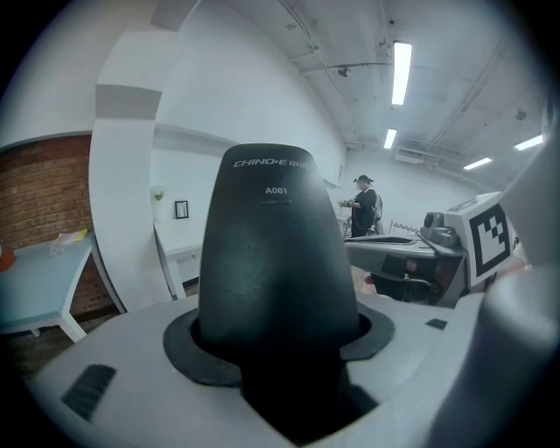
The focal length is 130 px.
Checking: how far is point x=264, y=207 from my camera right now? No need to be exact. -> 3 inches
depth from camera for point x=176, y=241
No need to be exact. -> 39 inches
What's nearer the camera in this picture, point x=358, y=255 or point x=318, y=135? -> point x=358, y=255
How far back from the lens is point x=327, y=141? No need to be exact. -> 107 inches
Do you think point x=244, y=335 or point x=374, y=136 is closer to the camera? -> point x=244, y=335
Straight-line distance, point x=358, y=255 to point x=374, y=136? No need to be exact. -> 181 inches
